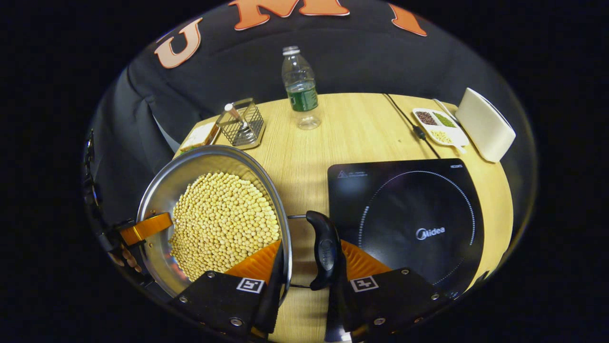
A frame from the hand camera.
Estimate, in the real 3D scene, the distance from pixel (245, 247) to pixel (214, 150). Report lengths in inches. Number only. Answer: 5.6
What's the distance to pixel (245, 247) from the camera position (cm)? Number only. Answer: 14.9
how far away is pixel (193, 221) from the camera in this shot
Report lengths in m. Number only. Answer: 0.172
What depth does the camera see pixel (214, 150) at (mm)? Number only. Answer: 168
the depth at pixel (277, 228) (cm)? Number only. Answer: 15.4
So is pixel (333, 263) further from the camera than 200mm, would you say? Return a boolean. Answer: False
